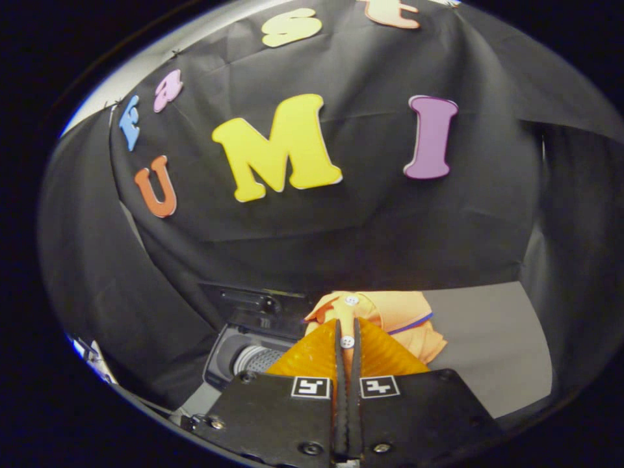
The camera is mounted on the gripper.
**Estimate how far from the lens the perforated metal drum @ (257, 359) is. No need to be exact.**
Roughly 55 centimetres.

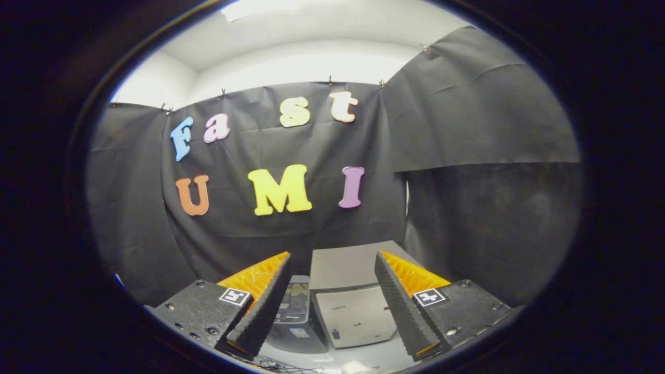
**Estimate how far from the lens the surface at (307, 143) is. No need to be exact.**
Roughly 69 centimetres.

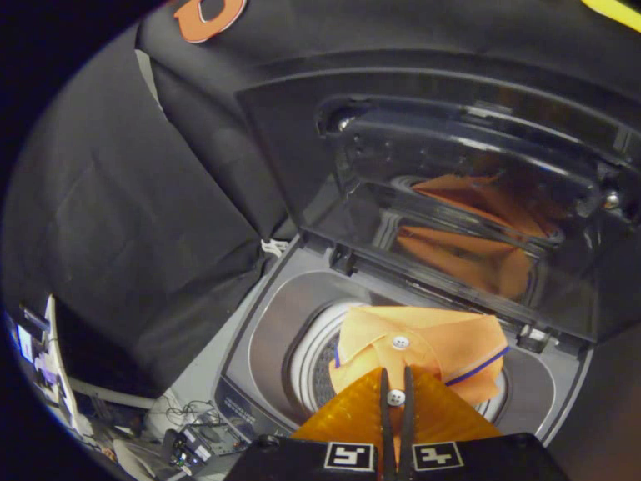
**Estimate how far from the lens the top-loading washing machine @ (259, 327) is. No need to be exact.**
Roughly 27 centimetres.

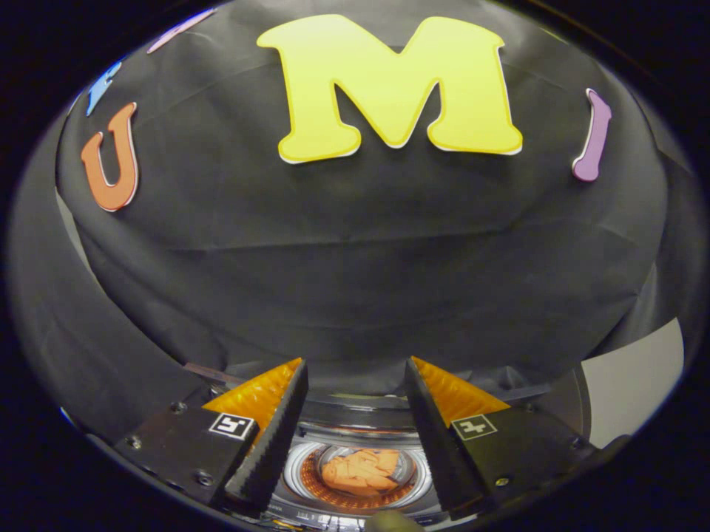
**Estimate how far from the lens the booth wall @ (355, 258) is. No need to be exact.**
Roughly 45 centimetres.

